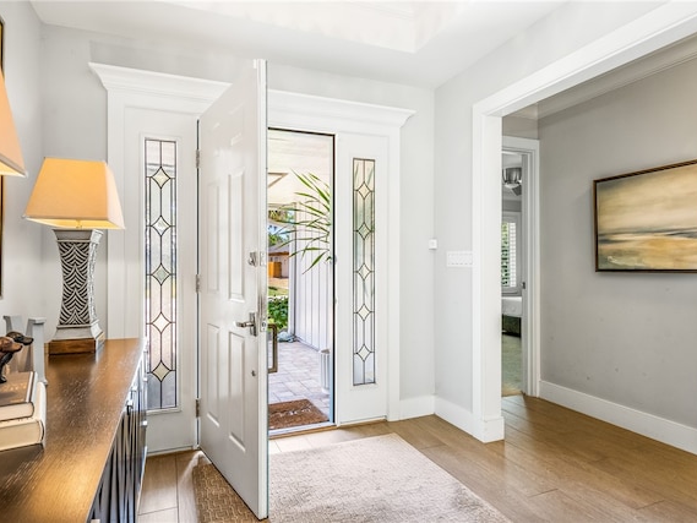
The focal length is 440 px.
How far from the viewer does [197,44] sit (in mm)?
2737

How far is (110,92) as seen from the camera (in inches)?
102

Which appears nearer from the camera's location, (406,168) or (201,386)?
(201,386)

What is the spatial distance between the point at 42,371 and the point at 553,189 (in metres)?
3.82

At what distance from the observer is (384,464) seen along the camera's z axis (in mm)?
2631

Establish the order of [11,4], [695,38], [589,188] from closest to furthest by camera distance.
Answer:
1. [11,4]
2. [695,38]
3. [589,188]

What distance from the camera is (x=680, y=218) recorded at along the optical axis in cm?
292

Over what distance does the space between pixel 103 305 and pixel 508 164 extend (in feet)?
18.5

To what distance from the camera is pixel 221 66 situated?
2874mm

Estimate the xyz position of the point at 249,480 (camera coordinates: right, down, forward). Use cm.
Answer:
(-48, 105, 212)

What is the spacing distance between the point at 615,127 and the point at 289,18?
2511mm

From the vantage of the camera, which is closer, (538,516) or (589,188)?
(538,516)

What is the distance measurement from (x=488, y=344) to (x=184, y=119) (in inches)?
96.8

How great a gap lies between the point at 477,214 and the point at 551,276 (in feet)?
4.32

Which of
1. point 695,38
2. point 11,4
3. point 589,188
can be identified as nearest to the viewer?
point 11,4

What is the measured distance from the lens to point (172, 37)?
104 inches

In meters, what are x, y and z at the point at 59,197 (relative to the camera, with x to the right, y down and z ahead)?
(-1.07, -0.24, 1.62)

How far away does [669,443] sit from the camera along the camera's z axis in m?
2.94

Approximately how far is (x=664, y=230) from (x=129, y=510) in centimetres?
337

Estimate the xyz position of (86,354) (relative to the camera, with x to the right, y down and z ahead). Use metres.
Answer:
(-1.10, 0.39, 1.84)

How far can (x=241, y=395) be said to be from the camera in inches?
86.6

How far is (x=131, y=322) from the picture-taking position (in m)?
2.64
